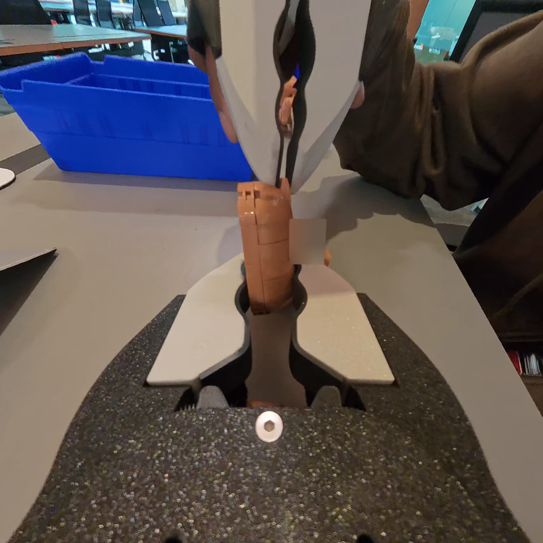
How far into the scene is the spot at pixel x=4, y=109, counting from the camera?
about 94.5 inches

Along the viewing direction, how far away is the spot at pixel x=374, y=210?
about 13.0 inches

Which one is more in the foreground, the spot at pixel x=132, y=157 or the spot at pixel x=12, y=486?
the spot at pixel x=12, y=486

